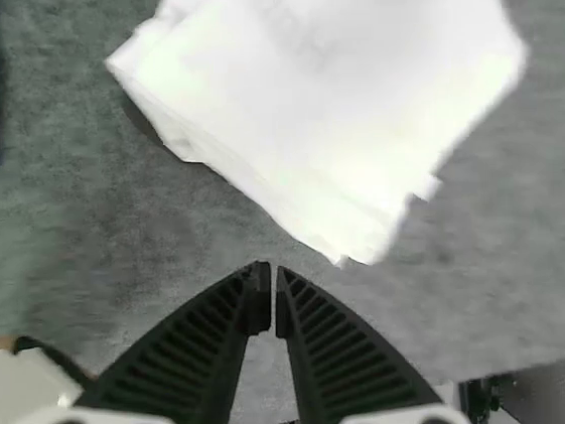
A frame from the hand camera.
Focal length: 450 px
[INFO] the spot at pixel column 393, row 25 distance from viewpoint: 8.0 inches
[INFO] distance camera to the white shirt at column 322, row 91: 8.0 inches
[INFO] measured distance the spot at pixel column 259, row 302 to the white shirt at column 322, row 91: 4.5 inches
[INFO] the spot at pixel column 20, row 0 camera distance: 9.0 inches
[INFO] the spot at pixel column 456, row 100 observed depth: 8.5 inches
